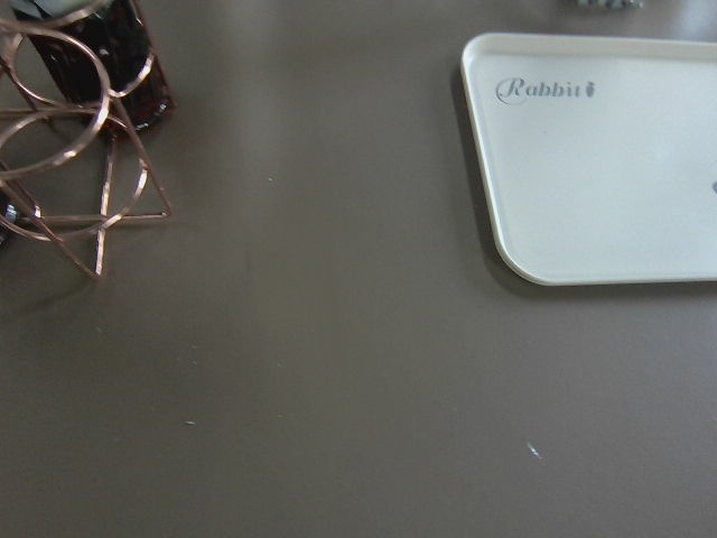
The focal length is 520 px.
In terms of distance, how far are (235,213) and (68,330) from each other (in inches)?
4.82

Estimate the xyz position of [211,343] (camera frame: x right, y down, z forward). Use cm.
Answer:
(-8.8, 4.3, 31.2)

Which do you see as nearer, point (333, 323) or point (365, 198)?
point (333, 323)

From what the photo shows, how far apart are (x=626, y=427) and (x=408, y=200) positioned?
7.88 inches

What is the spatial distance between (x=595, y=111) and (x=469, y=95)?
10.4 centimetres

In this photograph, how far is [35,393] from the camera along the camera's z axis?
289mm

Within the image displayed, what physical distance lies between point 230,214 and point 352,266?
89mm

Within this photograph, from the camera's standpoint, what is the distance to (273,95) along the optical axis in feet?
1.290

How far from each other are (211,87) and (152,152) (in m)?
0.070

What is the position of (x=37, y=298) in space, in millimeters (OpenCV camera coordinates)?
(-193, 16, 312)

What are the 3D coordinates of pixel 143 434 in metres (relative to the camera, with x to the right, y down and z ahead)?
(-0.119, 0.090, 0.287)

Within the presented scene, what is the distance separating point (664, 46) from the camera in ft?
1.479

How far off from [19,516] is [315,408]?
6.31 inches

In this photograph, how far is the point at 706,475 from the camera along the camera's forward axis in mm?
309

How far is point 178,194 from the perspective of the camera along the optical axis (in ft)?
1.152

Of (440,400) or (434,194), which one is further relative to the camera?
(434,194)

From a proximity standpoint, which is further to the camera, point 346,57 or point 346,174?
point 346,57

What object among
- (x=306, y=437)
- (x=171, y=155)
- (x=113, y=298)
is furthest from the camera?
(x=171, y=155)

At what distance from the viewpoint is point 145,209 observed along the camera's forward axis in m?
0.345

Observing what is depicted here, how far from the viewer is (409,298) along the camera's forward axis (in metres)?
0.336

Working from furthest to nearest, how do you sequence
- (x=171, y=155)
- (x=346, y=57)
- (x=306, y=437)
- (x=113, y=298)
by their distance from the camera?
(x=346, y=57), (x=171, y=155), (x=113, y=298), (x=306, y=437)

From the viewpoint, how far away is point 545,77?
1.400ft

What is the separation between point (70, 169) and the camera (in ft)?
1.164
